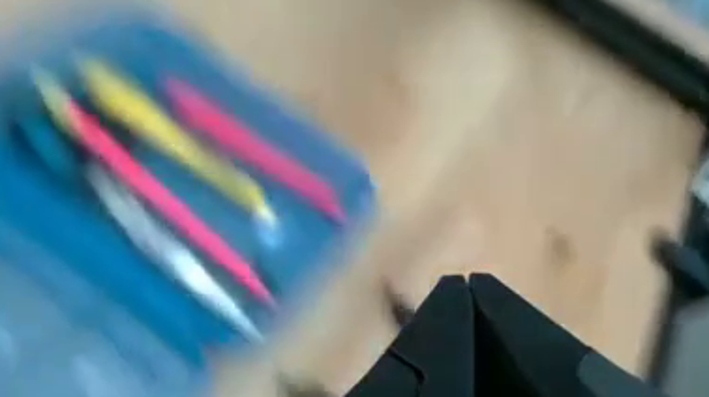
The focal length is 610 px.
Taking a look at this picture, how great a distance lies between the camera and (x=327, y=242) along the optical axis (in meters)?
0.37

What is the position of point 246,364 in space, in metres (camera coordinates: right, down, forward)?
(-0.055, 0.085, 0.320)

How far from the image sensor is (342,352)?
33.6 centimetres

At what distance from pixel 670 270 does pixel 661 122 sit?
0.546 feet

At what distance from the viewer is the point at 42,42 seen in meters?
0.40

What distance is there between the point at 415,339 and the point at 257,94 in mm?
319

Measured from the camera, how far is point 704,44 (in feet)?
1.98

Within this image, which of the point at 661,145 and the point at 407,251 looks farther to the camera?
the point at 661,145

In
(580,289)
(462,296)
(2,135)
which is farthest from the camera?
(580,289)

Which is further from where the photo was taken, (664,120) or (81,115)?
(664,120)

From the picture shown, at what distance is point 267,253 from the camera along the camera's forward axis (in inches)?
13.95

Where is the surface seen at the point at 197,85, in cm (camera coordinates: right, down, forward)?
(-9.7, -7.1, 39.0)

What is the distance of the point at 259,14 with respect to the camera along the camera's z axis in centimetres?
46.7

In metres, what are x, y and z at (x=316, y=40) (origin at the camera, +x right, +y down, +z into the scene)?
(-0.028, -0.122, 0.469)

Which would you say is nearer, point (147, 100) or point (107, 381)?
point (107, 381)

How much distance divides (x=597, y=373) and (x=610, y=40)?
0.58 meters

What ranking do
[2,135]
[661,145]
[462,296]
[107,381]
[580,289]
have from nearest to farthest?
[462,296] → [107,381] → [2,135] → [580,289] → [661,145]

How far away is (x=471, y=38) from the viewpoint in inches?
20.71

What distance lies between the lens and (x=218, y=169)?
369mm

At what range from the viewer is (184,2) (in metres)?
0.45

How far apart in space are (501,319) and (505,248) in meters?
0.33

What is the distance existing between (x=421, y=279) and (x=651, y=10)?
437 millimetres

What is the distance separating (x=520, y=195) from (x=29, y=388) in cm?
32.0
